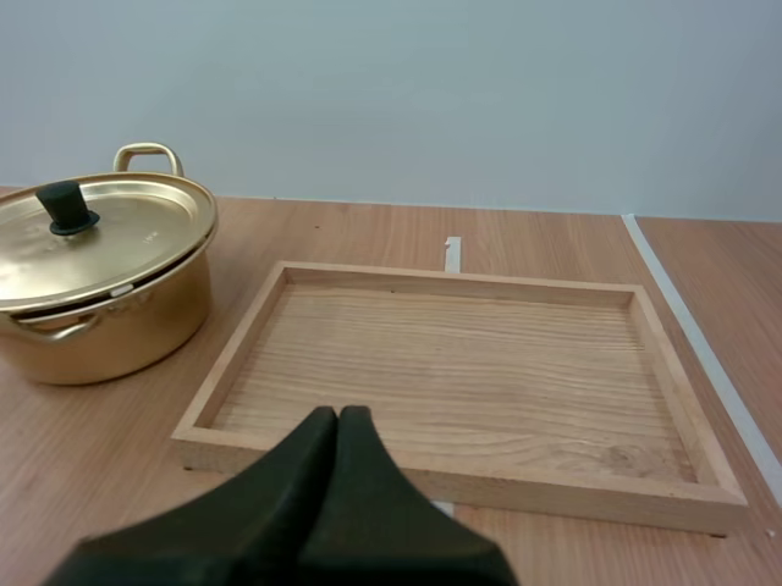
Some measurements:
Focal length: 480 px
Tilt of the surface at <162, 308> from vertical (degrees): 14
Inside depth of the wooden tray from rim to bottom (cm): 1.6
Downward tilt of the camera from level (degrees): 37
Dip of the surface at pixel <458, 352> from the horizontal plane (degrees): 0
